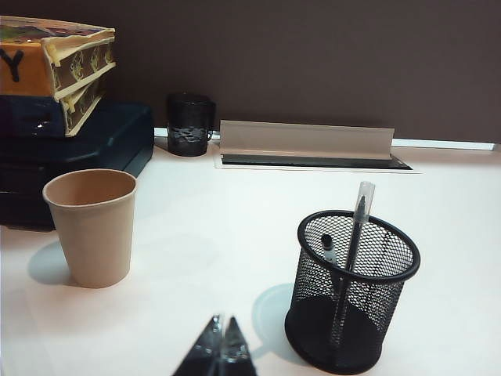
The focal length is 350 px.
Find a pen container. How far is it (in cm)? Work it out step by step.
Position in the image: (338, 317)
Endpoints: (297, 271), (393, 312)
Size in the image = √((393 − 297)² + (312 − 271)²) = 104 px
Real size ≈ 7.5 cm
Distance from the camera = focal length × real size / size in the image = 350 × 7.5 / 104 = 25.2 cm
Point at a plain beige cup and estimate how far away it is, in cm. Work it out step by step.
Position in the image: (96, 246)
Endpoints: (89, 169), (89, 287)
Size in the image = 287 − 169 = 118 px
Real size ≈ 10.9 cm
Distance from the camera = focal length × real size / size in the image = 350 × 10.9 / 118 = 32.3 cm
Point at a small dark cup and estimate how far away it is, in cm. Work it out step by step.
Position in the image: (190, 111)
Endpoints: (191, 94), (191, 156)
Size in the image = 156 − 94 = 62 px
Real size ≈ 11.1 cm
Distance from the camera = focal length × real size / size in the image = 350 × 11.1 / 62 = 62.7 cm
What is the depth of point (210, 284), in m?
0.35
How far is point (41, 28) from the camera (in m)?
0.46
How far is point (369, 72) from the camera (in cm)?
72.3
